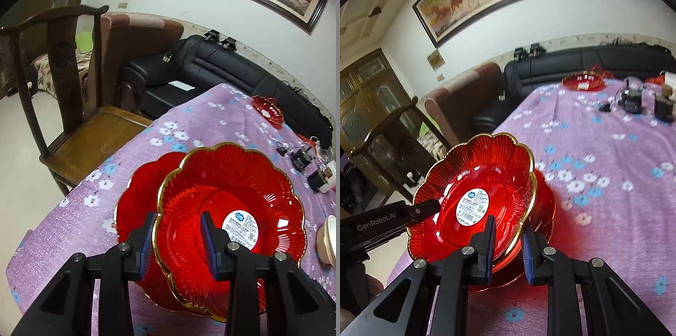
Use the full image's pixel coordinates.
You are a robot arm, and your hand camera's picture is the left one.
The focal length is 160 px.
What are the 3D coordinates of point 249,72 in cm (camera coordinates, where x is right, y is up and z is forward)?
(70.3, 85.9, 109.4)

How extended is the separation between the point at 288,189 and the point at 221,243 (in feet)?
0.394

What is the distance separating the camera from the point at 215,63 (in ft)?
3.853

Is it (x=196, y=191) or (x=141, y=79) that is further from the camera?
(x=141, y=79)

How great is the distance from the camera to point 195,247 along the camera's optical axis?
11.9 centimetres

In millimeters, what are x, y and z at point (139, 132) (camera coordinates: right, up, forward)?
(-127, 157, 682)

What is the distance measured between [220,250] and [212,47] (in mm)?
1611

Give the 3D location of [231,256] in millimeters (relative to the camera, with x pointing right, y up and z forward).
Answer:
(32, -45, 67)

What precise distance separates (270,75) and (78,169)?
64.57 inches

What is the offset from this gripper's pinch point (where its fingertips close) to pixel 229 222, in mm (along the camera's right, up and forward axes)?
(49, -12, 7)

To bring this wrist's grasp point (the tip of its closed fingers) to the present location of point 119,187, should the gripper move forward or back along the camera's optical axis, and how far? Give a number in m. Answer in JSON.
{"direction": "forward", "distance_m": 0.076}

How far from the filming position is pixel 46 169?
94.5 centimetres

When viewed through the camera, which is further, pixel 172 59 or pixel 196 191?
pixel 172 59

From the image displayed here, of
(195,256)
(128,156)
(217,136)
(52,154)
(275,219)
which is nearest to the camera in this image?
(195,256)

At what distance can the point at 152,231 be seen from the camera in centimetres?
9.8

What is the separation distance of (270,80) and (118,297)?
5.342 feet

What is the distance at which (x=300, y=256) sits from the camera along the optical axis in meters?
0.100

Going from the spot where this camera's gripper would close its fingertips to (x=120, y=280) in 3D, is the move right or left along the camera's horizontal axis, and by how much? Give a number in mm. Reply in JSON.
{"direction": "left", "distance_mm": 31}

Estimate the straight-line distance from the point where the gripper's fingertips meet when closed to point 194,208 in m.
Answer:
0.017

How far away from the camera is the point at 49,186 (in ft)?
2.916

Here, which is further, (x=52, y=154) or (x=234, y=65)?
(x=234, y=65)

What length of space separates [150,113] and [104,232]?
44.52 inches

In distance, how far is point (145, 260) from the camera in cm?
7.4

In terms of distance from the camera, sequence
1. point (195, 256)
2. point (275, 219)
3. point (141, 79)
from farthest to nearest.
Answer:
point (141, 79) > point (275, 219) > point (195, 256)

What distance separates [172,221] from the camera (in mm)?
122

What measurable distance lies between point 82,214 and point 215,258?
16.5 cm

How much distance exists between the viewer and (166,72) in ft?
3.833
